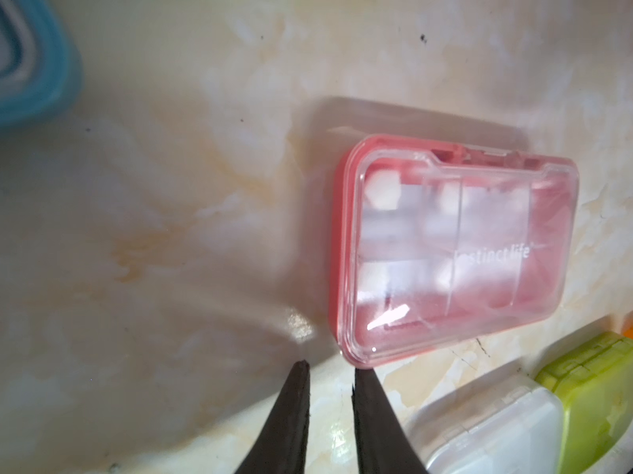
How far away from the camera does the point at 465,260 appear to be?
0.104 m

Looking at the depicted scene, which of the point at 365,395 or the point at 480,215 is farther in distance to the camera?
the point at 480,215

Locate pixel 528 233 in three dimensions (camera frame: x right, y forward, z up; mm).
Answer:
(93, 112, 2)

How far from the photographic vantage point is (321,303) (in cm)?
9.8

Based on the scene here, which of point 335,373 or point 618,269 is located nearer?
point 335,373

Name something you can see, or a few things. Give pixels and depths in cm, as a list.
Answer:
- pink pillbox (452, 250): 10.1 cm
- desk (110, 246): 7.2 cm

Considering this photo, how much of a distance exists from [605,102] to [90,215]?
23.8 cm

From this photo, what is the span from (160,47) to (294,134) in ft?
0.127

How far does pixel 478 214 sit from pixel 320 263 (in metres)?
0.065

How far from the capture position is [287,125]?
81mm

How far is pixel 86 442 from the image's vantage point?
0.079 meters

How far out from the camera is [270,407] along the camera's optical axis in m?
0.099

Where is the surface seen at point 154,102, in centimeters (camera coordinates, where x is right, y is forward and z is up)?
(-4.1, 6.9, 3.2)

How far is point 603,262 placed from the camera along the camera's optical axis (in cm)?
17.1

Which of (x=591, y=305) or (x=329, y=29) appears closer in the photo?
(x=329, y=29)

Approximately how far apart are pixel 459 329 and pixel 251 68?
0.376 feet

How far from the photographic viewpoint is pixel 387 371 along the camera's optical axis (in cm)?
11.7

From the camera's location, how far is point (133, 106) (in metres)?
0.068
